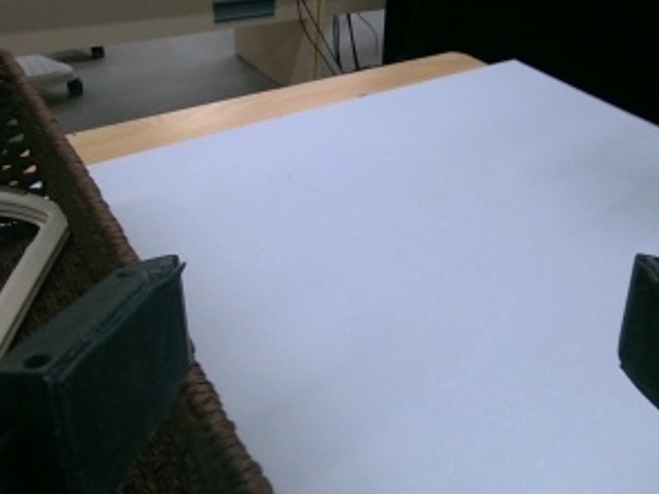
The picture puts the point at column 293, row 135 at a depth of 472 millimetres.
The point at column 59, row 148 has a depth from the camera of 208 millimetres.
The camera is separated from the point at column 561, row 475 by 238 millimetres.
The point at column 237, row 61 and the point at column 65, row 206 differ in depth, and the closer of them is the point at column 65, row 206.
The distance separating the point at column 561, row 475 and the point at column 293, row 135 is roughly 358 millimetres.
By my estimate, the point at column 208, row 280 is 323 millimetres from the camera.
